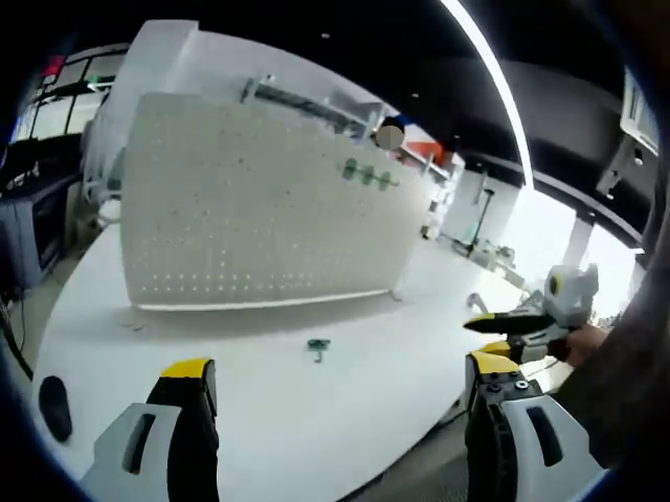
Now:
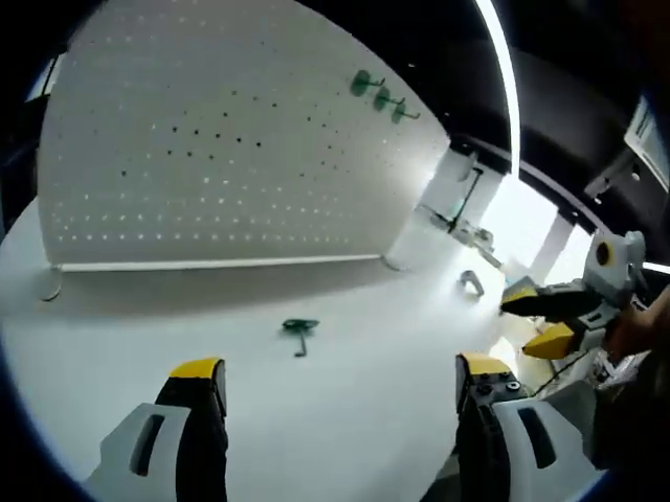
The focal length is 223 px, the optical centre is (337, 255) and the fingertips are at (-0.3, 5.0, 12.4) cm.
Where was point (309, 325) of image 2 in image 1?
[325, 345]
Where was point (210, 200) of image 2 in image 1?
[244, 263]
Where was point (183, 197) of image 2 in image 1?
[223, 260]
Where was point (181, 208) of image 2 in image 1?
[222, 269]
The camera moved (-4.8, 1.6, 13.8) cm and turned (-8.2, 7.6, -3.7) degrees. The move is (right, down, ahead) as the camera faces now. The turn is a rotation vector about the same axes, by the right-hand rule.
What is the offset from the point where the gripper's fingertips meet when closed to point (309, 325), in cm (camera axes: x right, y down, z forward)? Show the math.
Same point in image 1: (325, 345)
Lens distortion: too large to triangulate
Estimated depth ≈ 26.2 cm
Right of the camera ≈ -3.5 cm
Down from the camera ≈ 8.6 cm
From the fingertips = (right, down, depth) - fingertips = (-3.5, 8.6, 26.2) - (-0.3, 5.0, 12.4) = (-3.2, 3.6, 13.8) cm
Is that point where the fingertips would close? no
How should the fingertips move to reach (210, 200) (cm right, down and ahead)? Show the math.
Same point in image 1: (244, 263)
Lens distortion: too large to triangulate
Estimated depth ≈ 23.1 cm
Right of the camera ≈ -15.3 cm
Down from the camera ≈ -6.7 cm
From the fingertips = (right, down, depth) - fingertips = (-15.3, -6.7, 23.1) - (-0.3, 5.0, 12.4) = (-15.0, -11.7, 10.7) cm
Is that point where the fingertips would close? no
